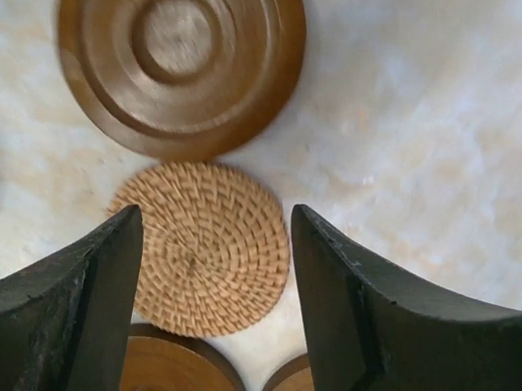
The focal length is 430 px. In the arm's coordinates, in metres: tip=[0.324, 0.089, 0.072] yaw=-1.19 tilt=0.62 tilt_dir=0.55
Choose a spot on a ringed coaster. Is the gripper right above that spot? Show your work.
Ringed coaster: pixel (182, 24)
Where the gripper would land: (233, 166)
Gap right in the picture ≈ -0.023 m
Gap up in the picture ≈ 0.064 m
Picture right, in the arm's axes = (cos(yaw), sin(yaw)) = (cos(-1.19), sin(-1.19)) = (0.372, -0.928)
Picture up, in the arm's axes = (-sin(yaw), cos(yaw)) = (0.928, 0.372)
Move = gap right · picture right + gap up · picture up = -0.023 · (0.372, -0.928) + 0.064 · (0.928, 0.372) = (0.051, 0.045) m
Goal = tip + move = (0.324, 0.089) + (0.051, 0.045) = (0.375, 0.134) m
Distance to move = √(0.051² + 0.045²) = 0.068 m
Lined up (within 0.02 m)? 0.068 ≥ 0.02, so no
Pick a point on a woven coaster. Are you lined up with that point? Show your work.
Woven coaster: pixel (214, 268)
Where the gripper would land: (233, 166)
Gap right in the picture ≈ -0.009 m
Gap up in the picture ≈ -0.055 m
Picture right, in the arm's axes = (cos(yaw), sin(yaw)) = (cos(-1.19), sin(-1.19)) = (0.372, -0.928)
Picture up, in the arm's axes = (-sin(yaw), cos(yaw)) = (0.928, 0.372)
Move = gap right · picture right + gap up · picture up = -0.009 · (0.372, -0.928) + (-0.055) · (0.928, 0.372) = (-0.054, -0.012) m
Goal = tip + move = (0.324, 0.089) + (-0.054, -0.012) = (0.270, 0.077) m
Distance to move = √((-0.054)² + (-0.012)²) = 0.055 m
Lined up (within 0.02 m)? 0.055 ≥ 0.02, so no
